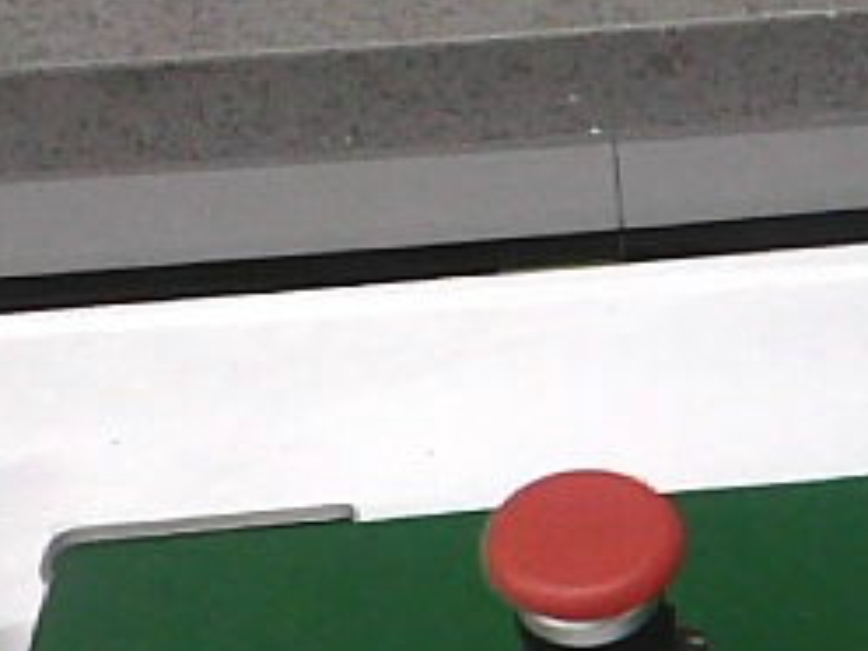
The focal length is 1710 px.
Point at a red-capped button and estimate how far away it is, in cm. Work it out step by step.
Position in the image: (582, 544)
Edge pixels: (484, 544), (684, 544)
Size in pixels = 684 - 484 = 200 px
Physical size ≈ 3.9 cm
Depth = focal length × physical size / size in pixels = 1710 × 3.9 / 200 = 33.3 cm
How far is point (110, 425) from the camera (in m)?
0.57
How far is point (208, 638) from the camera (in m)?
0.41
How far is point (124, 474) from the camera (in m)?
0.56
